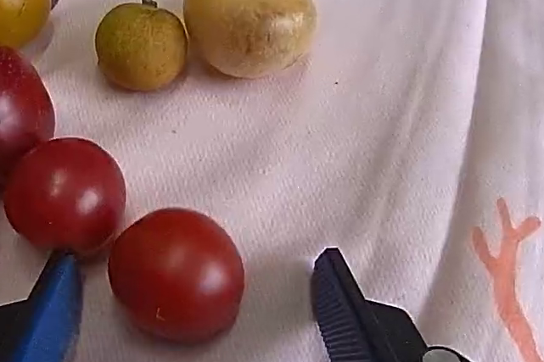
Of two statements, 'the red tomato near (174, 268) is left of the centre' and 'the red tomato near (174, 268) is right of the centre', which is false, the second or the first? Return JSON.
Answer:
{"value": "the second"}
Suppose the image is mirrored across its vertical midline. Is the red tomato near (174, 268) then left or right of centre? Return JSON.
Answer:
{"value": "right"}
